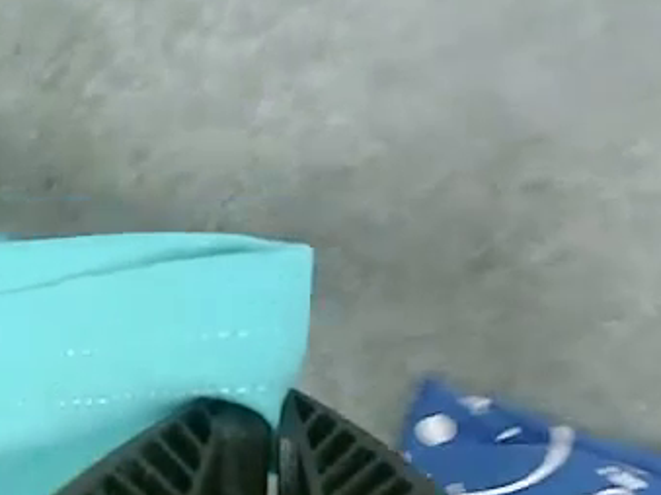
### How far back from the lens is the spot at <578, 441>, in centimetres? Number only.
36.2

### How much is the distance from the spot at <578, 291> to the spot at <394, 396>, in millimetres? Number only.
103

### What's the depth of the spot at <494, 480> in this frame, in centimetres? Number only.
33.6

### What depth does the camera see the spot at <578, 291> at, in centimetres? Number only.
40.0

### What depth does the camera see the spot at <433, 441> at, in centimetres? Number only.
34.0

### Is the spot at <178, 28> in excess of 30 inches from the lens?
No.

